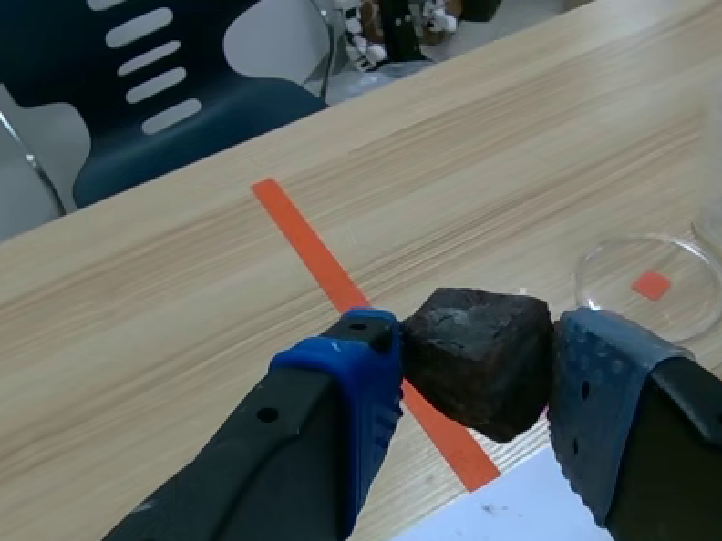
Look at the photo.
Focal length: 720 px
| point <340, 144> vs the dark brown-black mineral located at <474, 361> nearer | the dark brown-black mineral located at <474, 361> |
| the wooden counter located at <44, 376> vs point <46, 122> nearer | the wooden counter located at <44, 376> |
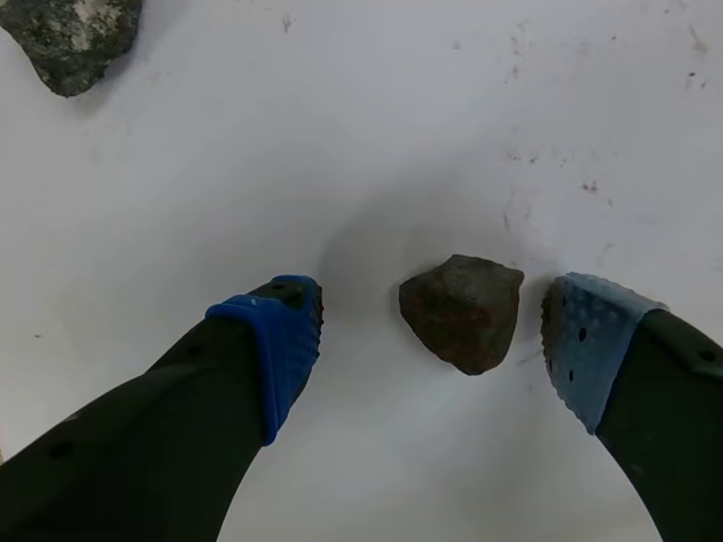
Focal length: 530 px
| point <557, 478> vs the grey speckled mineral located at <60, 16> nearer | the grey speckled mineral located at <60, 16> |
| point <39, 352> vs point <708, 114> nearer | point <708, 114> |
